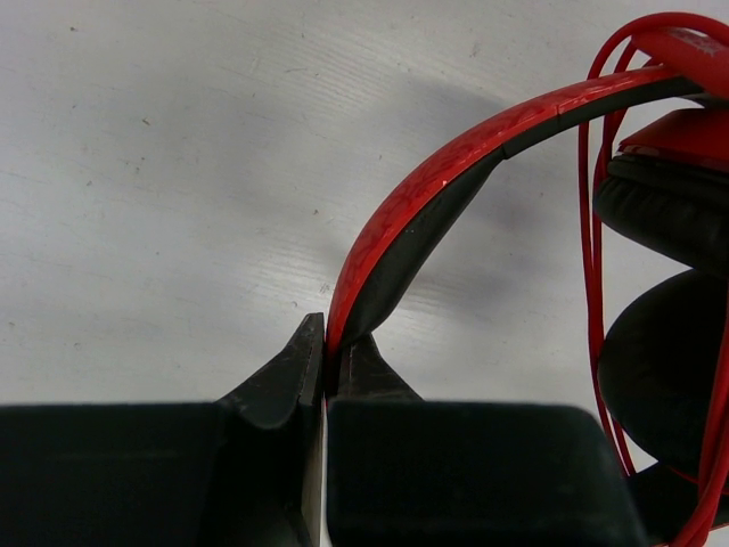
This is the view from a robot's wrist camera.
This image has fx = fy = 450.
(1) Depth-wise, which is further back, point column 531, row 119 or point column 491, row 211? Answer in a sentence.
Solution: In this photo, of point column 531, row 119 and point column 491, row 211, the more distant one is point column 491, row 211.
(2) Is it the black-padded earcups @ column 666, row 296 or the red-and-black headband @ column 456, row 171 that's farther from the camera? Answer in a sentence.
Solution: In terms of distance to the camera, between the black-padded earcups @ column 666, row 296 and the red-and-black headband @ column 456, row 171 the larger belongs to the black-padded earcups.
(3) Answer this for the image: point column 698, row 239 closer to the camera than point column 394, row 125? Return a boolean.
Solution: True
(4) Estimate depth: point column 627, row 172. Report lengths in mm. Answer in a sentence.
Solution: From the lens, point column 627, row 172 is about 127 mm away.
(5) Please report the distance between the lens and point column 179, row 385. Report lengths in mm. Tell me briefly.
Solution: The camera depth at point column 179, row 385 is 271 mm.
